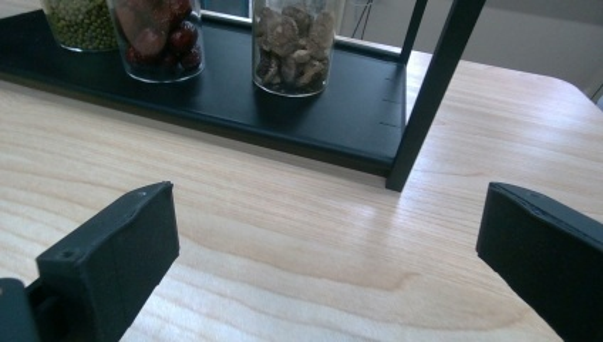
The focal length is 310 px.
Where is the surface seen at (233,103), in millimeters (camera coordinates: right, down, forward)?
(-48, -49, 223)

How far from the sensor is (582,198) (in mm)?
200

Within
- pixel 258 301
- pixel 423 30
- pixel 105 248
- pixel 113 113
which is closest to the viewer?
pixel 105 248

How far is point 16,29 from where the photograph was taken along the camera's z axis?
0.933ft

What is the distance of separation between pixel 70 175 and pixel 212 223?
0.283ft

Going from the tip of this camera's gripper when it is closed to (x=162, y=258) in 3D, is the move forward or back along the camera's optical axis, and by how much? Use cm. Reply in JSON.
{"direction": "back", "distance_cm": 3.3}

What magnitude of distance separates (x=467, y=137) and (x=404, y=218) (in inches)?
4.58

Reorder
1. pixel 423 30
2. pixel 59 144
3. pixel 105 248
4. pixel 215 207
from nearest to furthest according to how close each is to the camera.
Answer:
pixel 105 248 → pixel 215 207 → pixel 59 144 → pixel 423 30

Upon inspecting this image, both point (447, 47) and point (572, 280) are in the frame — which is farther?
point (447, 47)

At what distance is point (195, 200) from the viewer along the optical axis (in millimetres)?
163

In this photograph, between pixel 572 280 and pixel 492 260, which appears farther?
pixel 492 260

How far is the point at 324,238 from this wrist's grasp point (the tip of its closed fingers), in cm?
5.0

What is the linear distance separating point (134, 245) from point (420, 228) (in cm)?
14.1

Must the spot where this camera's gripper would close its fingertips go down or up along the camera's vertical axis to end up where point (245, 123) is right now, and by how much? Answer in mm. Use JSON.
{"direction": "up", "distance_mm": 37}

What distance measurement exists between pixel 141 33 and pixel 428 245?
0.233 meters

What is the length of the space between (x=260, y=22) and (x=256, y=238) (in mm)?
157

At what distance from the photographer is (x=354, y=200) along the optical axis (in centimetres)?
17.6

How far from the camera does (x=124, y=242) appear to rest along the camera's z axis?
0.065 m

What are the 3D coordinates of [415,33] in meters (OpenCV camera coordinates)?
(0.115, -0.137, 0.308)

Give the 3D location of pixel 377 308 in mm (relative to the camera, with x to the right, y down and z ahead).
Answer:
(32, 58, 129)

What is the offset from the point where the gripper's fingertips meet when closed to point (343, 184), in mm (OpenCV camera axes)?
(17, 2, 74)

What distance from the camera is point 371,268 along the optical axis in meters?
0.143

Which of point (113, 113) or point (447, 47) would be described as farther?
point (113, 113)

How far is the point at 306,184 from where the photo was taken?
0.182 meters

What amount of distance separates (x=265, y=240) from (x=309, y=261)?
24mm

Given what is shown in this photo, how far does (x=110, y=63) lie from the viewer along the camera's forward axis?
0.254 meters

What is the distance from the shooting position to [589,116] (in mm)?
297
